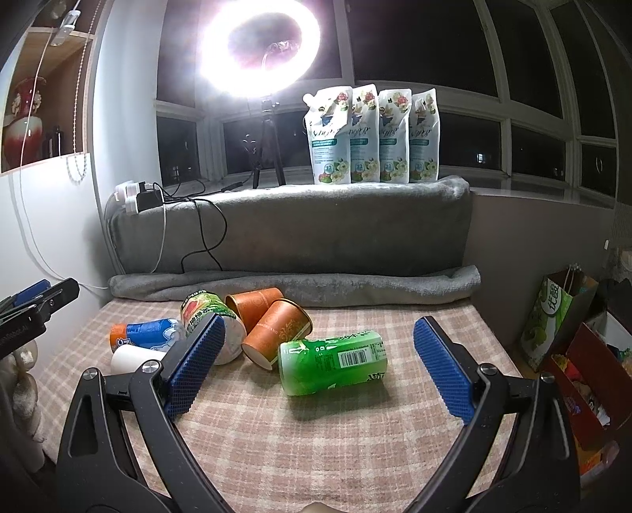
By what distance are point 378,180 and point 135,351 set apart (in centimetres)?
52.3

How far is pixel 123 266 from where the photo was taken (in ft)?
1.605

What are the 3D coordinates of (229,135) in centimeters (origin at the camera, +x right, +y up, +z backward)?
(-44.9, 58.4, -108.8)

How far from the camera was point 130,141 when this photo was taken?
0.527 m

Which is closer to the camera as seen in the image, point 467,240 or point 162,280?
point 467,240

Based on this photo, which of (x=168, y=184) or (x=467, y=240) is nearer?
(x=467, y=240)

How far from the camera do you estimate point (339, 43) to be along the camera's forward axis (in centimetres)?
84.8

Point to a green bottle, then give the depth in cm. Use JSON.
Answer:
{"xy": [332, 361], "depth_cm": 23.2}

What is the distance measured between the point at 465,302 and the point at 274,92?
21.90 inches

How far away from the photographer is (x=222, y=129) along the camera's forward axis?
3.492ft

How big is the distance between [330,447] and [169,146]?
1.106 metres

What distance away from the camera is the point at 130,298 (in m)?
0.441

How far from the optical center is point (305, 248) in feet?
1.406

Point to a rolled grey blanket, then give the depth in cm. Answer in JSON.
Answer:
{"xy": [296, 284], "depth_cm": 41.0}

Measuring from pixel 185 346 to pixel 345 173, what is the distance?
0.459m

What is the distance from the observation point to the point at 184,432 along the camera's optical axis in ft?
0.595

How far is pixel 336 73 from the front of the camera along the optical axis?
91.5 centimetres

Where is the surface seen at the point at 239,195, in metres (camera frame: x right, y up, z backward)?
(-0.140, 0.098, -0.418)

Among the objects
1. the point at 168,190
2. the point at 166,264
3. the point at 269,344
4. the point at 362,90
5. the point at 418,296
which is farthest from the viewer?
the point at 168,190

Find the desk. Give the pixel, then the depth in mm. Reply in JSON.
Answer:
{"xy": [316, 434], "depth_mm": 193}
